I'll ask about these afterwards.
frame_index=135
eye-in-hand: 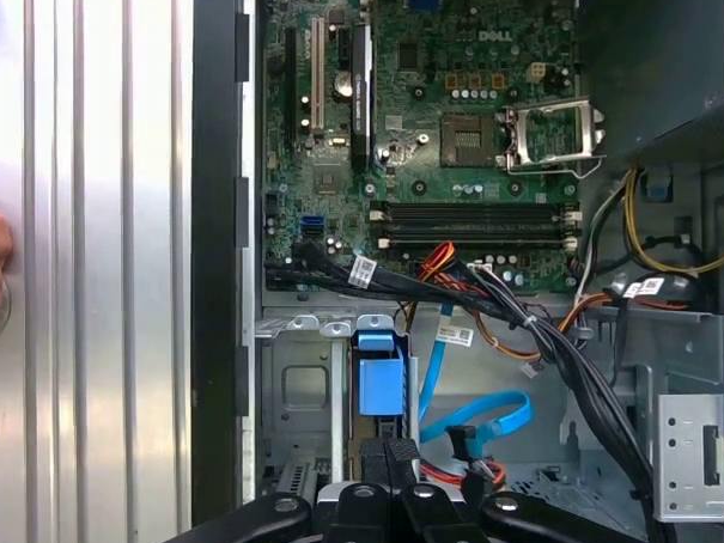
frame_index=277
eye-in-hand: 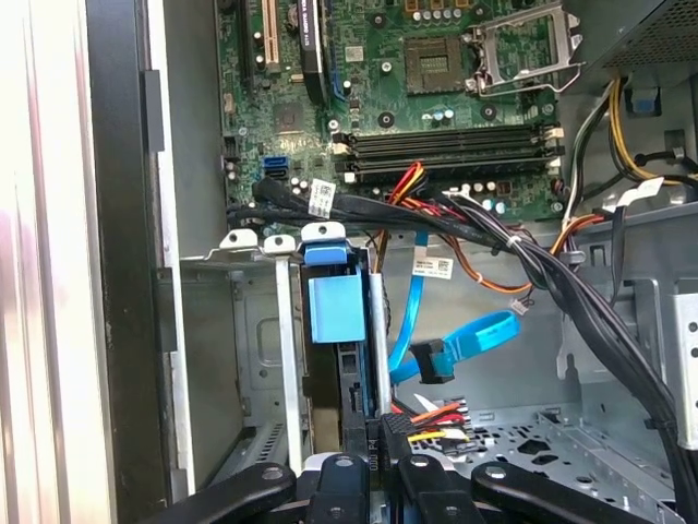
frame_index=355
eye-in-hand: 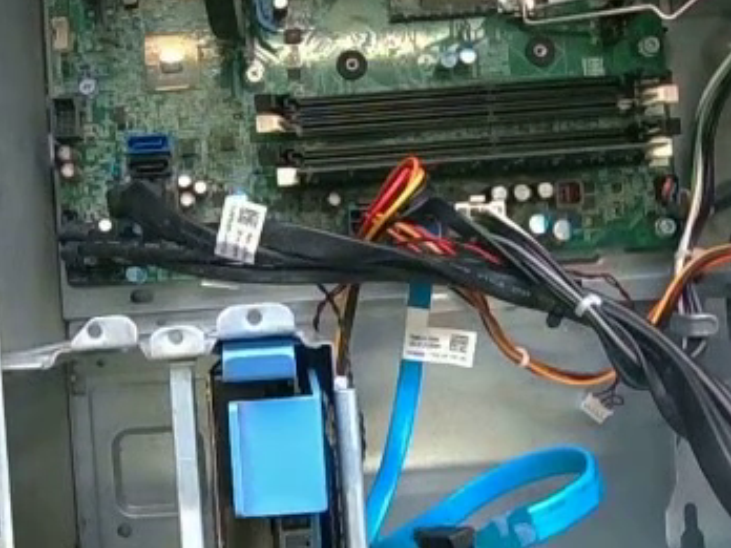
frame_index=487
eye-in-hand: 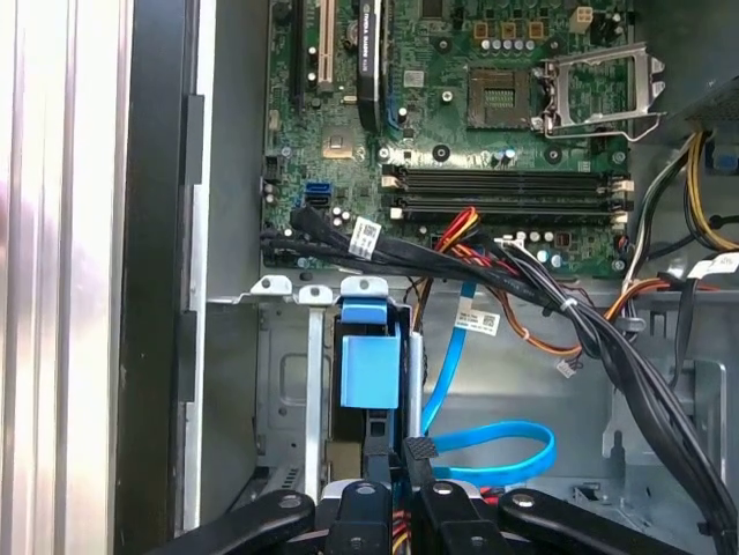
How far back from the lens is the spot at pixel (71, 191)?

338 millimeters

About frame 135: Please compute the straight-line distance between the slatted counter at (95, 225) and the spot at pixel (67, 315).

76 millimeters

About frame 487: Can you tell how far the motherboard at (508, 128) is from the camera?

308 millimeters

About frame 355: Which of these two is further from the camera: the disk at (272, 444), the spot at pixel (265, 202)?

the spot at pixel (265, 202)

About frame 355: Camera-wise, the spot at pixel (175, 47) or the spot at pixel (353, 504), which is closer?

the spot at pixel (353, 504)

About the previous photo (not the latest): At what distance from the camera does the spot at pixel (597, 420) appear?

355 millimeters

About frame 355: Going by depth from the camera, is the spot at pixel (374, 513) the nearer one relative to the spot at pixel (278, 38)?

yes

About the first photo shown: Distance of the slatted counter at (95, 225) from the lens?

380 millimeters

